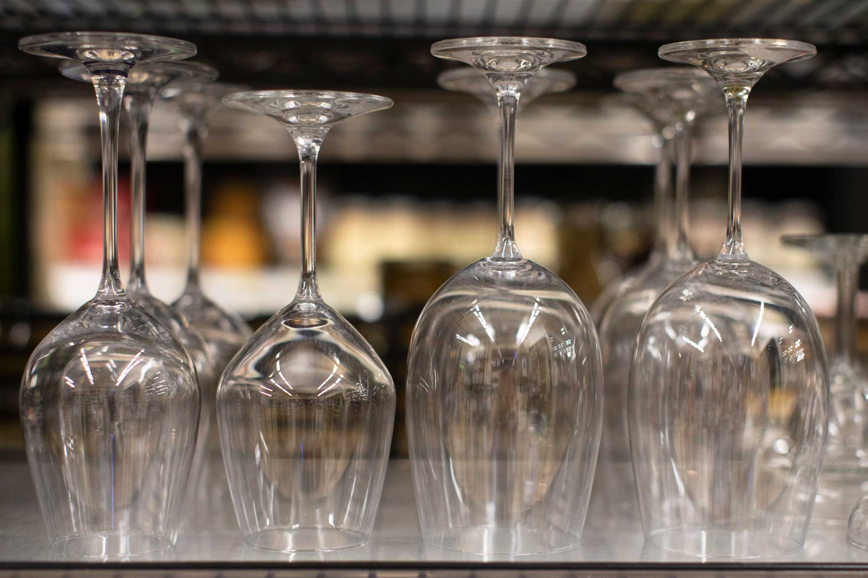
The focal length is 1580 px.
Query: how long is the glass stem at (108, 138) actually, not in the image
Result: 96 mm
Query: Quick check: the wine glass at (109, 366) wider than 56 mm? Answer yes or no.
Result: Yes
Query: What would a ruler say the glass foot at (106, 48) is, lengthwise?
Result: 73 mm
